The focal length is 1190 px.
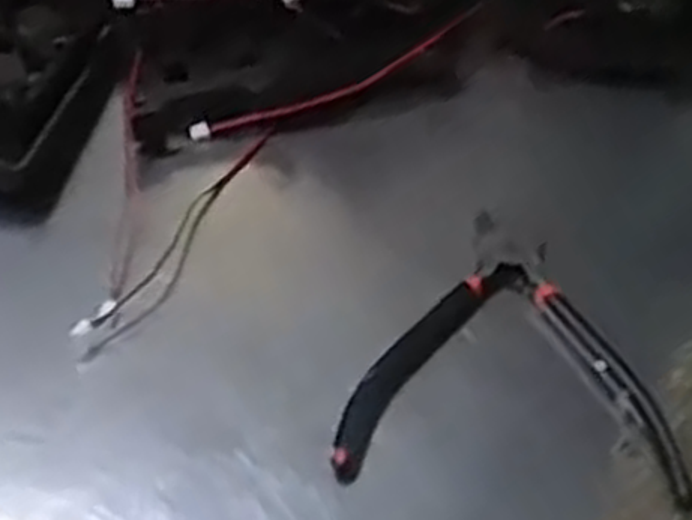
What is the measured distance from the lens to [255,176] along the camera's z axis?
0.533m

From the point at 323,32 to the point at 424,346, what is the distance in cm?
17.6

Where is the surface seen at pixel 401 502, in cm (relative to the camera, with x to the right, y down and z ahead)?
(2.0, 8.9, 43.1)

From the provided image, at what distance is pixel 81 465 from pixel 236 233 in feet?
0.420

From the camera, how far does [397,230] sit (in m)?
0.518

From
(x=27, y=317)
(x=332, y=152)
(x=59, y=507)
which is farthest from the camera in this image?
(x=332, y=152)

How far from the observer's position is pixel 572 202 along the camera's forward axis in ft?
1.701

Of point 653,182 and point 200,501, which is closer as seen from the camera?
point 200,501

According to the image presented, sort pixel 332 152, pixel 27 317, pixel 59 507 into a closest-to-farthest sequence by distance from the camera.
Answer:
pixel 59 507 < pixel 27 317 < pixel 332 152

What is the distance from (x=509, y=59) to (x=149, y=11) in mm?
170

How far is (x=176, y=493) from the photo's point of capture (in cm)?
42.7

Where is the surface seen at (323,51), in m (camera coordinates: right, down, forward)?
(-0.011, -0.098, 0.567)

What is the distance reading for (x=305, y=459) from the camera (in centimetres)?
43.7

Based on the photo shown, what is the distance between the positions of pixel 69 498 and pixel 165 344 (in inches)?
2.91

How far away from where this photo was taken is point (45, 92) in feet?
1.756

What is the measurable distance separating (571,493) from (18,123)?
0.285 meters

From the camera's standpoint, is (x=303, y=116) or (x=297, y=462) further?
(x=303, y=116)

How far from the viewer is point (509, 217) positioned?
1.699 feet

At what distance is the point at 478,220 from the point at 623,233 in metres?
0.062

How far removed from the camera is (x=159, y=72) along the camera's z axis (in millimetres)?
550

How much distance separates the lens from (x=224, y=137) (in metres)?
0.544

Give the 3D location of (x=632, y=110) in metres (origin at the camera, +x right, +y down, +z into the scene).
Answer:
(0.128, -0.067, 0.539)
